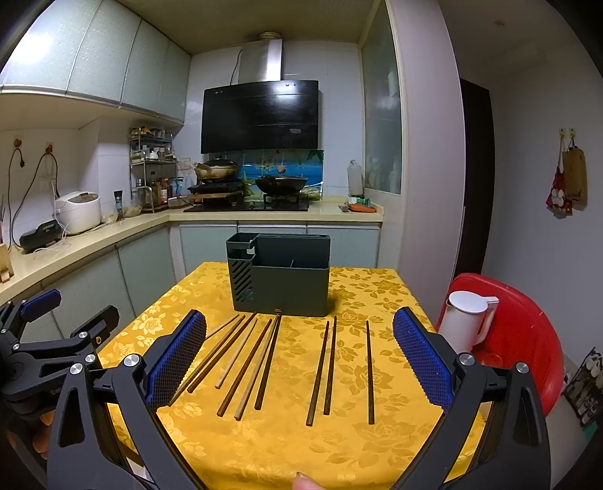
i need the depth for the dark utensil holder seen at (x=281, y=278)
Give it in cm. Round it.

I'd estimate 46 cm.

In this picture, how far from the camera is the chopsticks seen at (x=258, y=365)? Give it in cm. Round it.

Approximately 34 cm.

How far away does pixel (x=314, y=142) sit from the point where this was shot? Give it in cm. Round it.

The camera is 144 cm from pixel (x=314, y=142).

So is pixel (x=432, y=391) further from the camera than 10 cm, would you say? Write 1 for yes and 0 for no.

0

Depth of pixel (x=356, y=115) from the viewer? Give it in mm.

The camera is 1475 mm from pixel (x=356, y=115).

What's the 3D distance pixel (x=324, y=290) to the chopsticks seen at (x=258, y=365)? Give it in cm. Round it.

Straight line: 20 cm.

